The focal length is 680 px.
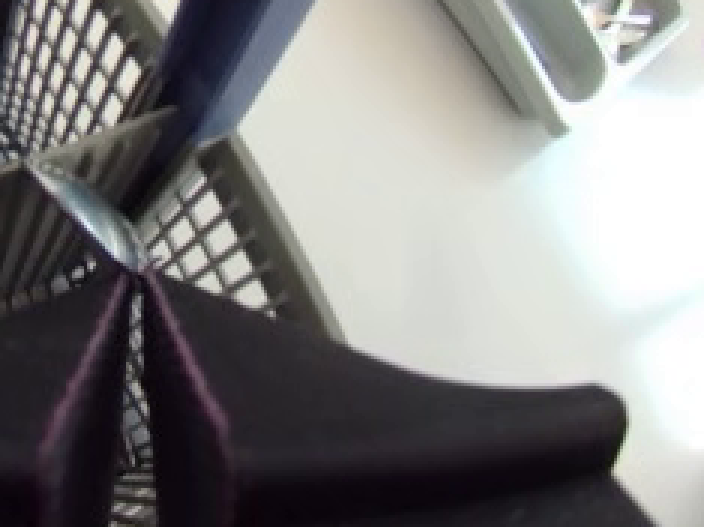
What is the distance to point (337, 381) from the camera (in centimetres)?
6.0

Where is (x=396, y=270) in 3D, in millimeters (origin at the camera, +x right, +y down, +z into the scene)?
(20, 4, 296)

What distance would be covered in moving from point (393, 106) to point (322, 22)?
0.06 meters

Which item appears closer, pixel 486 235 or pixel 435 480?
pixel 435 480

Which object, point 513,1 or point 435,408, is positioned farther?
point 513,1

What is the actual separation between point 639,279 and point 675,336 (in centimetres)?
4.8

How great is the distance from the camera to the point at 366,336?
0.913 feet

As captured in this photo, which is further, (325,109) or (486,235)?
(486,235)

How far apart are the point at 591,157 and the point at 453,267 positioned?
0.15 meters

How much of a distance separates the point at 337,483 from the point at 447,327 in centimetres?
26.4

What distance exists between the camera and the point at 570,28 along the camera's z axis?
15.47 inches

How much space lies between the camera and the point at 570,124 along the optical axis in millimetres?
346

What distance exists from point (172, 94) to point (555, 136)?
267mm

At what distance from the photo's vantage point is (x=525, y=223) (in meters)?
0.35

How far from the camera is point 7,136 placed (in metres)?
0.21

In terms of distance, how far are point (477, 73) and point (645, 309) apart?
0.572ft

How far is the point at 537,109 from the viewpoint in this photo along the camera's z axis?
0.35m

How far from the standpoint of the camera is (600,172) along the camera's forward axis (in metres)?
0.40

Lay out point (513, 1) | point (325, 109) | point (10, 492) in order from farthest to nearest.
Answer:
point (513, 1), point (325, 109), point (10, 492)

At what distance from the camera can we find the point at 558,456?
1.89 inches

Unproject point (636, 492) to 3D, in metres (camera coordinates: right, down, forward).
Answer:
(0.165, 0.131, 0.341)

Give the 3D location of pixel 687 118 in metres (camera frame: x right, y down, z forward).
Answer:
(0.281, -0.096, 0.501)

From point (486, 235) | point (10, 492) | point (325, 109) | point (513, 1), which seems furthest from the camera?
point (513, 1)
